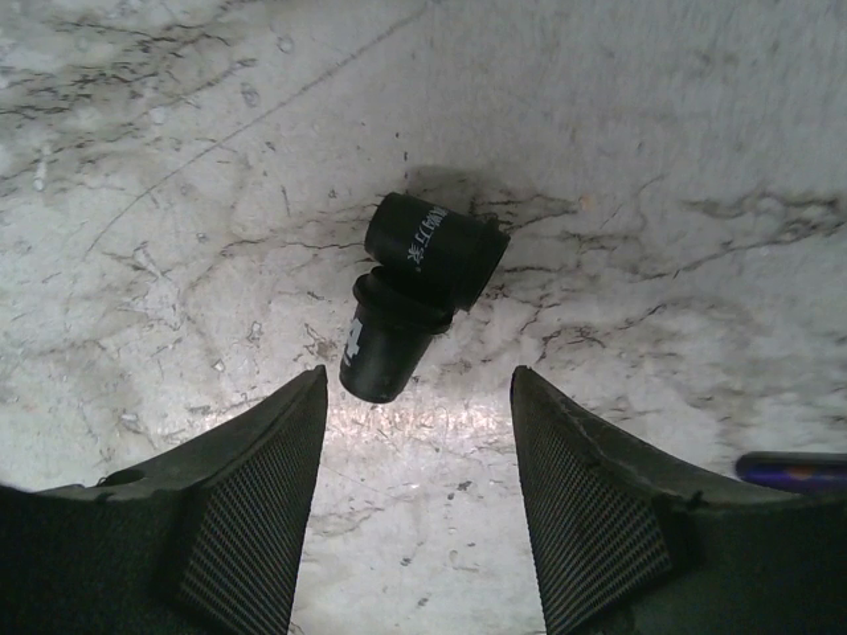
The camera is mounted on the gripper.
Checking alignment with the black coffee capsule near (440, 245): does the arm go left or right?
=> right
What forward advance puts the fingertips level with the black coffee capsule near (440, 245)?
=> 45 mm
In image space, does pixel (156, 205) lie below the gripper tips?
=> no
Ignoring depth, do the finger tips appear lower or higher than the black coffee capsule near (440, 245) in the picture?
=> lower
